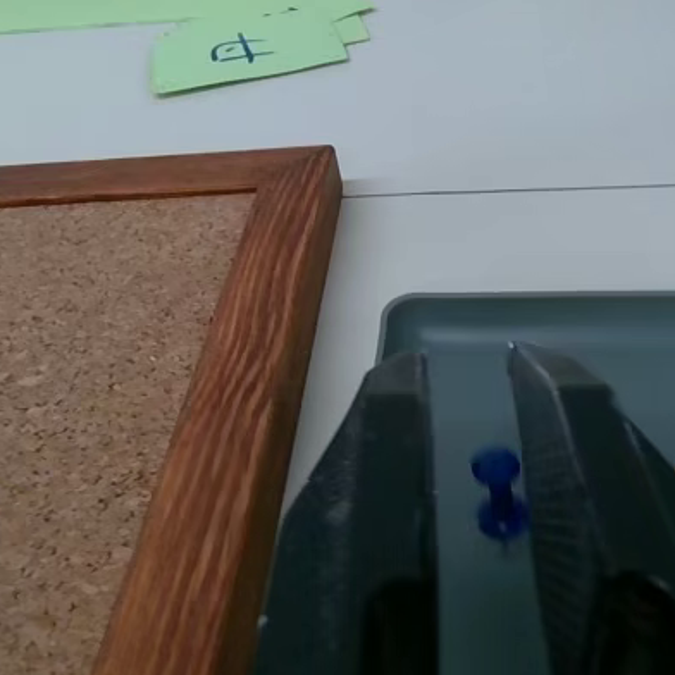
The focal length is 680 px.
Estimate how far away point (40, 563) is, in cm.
11.2
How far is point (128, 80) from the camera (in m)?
0.273
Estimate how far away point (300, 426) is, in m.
0.143
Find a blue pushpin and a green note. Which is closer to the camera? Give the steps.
Blue pushpin: pixel (505, 513), depth ≈ 11.9 cm
Green note: pixel (207, 52), depth ≈ 28.1 cm
Compare the depths: 11.9 < 28.1
Closer to the camera: blue pushpin
